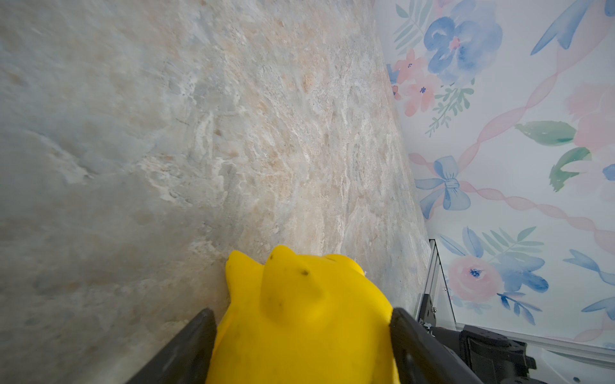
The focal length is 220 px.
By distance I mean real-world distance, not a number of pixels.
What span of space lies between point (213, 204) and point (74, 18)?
106 mm

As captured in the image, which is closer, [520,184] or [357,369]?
[357,369]

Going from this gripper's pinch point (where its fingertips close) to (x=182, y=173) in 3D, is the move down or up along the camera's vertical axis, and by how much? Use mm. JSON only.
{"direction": "up", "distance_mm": 63}

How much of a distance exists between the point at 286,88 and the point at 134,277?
0.615 feet

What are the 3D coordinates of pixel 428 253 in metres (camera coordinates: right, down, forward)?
(0.328, 0.142, 0.559)

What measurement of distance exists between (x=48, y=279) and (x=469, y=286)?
0.82m

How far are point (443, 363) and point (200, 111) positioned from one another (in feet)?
0.55

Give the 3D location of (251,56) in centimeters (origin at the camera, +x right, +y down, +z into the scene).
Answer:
(-4.4, -11.2, 18.4)

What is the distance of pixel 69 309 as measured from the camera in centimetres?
8.9

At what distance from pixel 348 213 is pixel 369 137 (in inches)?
6.00

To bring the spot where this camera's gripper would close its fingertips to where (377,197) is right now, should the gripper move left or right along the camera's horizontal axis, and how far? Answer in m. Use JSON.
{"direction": "right", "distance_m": 0.122}

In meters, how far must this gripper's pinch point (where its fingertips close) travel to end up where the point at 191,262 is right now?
0.07

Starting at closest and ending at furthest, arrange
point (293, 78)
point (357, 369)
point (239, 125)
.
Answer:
point (357, 369) → point (239, 125) → point (293, 78)

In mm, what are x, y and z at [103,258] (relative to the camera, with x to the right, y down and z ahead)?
(-91, 27, 98)

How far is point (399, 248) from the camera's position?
397 mm

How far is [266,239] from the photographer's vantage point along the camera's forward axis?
16.9cm

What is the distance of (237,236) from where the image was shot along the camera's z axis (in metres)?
0.15

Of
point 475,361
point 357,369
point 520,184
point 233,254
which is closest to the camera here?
point 357,369

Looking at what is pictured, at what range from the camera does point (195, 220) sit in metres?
0.13

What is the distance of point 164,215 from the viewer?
119 mm

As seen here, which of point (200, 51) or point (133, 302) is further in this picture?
point (200, 51)

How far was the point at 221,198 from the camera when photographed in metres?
0.15

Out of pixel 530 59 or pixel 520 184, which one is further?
pixel 520 184

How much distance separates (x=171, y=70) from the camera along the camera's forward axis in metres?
0.13

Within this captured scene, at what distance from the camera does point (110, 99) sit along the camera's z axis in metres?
0.11

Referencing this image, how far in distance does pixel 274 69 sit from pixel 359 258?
22.6 cm

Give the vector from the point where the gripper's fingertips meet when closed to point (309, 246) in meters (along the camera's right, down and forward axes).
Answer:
(0.006, -0.005, 0.112)
